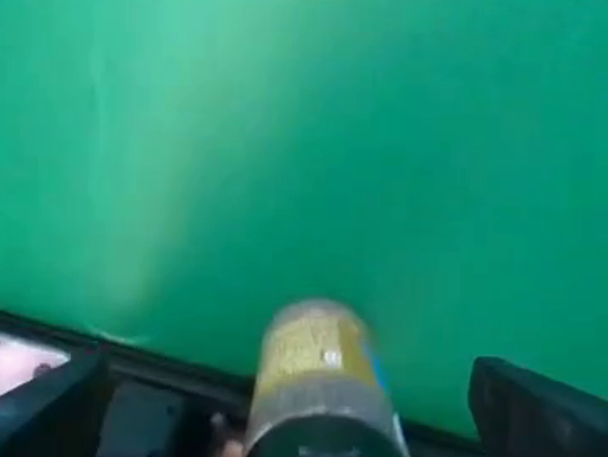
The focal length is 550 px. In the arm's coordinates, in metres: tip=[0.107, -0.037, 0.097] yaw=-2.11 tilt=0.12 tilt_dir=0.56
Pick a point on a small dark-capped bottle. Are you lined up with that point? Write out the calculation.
Small dark-capped bottle: at (326, 424)
Where the gripper would land: (280, 254)
Error right in the image ≈ 0.012 m
Error up in the image ≈ -0.021 m
Image right, in the arm's axes = (cos(yaw), sin(yaw)) = (cos(-2.11), sin(-2.11)) = (-0.513, -0.858)
Image up, in the arm's axes = (-sin(yaw), cos(yaw)) = (0.858, -0.513)
Move = error right × image right + error up × image up = 0.012 × (-0.513, -0.858) + (-0.021) × (0.858, -0.513) = (-0.024, 0.000) m
New position = tip + move = (0.107, -0.037) + (-0.024, 0.000) = (0.083, -0.037) m
Length of the move = √((-0.024)² + 0.000²) = 0.024 m
Lined up (within 0.02 m)? 0.024 ≥ 0.02, so no
